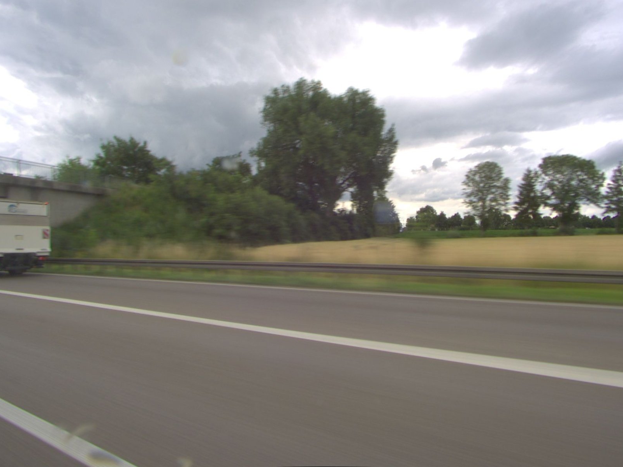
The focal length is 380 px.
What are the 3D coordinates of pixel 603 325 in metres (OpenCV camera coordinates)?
(5.18, 1.57, 6.60)

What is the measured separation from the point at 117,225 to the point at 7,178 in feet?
25.5

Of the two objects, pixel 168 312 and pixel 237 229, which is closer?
pixel 168 312

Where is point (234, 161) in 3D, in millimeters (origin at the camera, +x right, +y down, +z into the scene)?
(-15603, -14030, 78120)

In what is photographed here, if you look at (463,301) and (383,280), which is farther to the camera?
(383,280)

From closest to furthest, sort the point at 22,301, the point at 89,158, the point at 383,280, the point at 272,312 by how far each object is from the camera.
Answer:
the point at 272,312 < the point at 22,301 < the point at 383,280 < the point at 89,158

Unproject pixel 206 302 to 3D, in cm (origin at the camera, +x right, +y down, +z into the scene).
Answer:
(-258, 165, 946)

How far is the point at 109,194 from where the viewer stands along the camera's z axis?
117 ft

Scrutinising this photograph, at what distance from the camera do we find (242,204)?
116 ft

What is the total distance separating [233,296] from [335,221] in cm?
5677

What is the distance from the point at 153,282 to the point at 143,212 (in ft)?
69.7

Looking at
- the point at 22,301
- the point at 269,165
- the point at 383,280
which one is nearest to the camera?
the point at 22,301

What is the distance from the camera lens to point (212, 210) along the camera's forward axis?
121ft

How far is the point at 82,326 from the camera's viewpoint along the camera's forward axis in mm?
6960

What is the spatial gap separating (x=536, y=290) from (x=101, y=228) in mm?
30518

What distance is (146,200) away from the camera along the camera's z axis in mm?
35186

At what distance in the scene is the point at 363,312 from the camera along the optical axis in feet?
26.4

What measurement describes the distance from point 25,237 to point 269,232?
2088cm

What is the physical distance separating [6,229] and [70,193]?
18507 mm

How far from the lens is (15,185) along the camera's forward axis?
29711mm

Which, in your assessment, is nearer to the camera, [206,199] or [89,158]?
[206,199]

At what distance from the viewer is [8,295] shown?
1114 cm

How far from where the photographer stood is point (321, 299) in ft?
32.4
